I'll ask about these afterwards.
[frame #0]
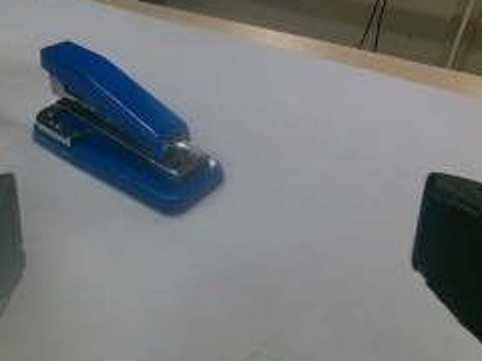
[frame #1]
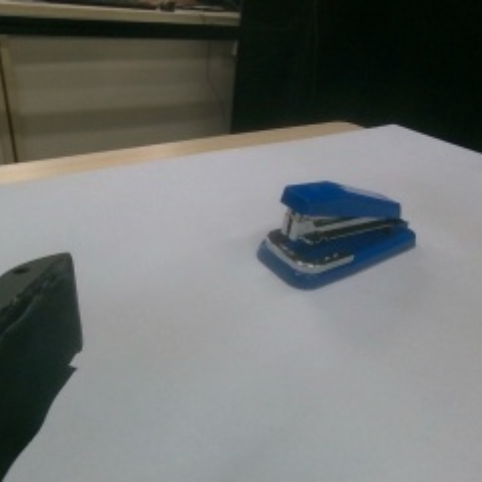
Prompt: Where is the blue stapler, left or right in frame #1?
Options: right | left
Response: right

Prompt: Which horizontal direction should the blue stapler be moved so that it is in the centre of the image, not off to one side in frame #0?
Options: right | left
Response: right

